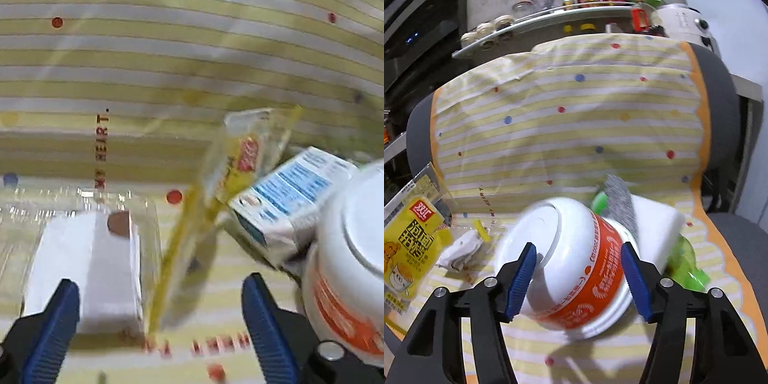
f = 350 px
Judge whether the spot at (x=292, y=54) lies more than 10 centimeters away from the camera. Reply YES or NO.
YES
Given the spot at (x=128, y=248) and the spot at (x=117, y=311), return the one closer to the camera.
spot at (x=117, y=311)
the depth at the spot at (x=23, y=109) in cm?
26.6
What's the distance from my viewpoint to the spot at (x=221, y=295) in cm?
23.7
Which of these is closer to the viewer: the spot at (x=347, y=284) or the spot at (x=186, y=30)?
spot at (x=347, y=284)
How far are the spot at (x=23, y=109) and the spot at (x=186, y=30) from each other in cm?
15.3
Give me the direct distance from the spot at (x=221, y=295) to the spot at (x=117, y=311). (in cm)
9.1
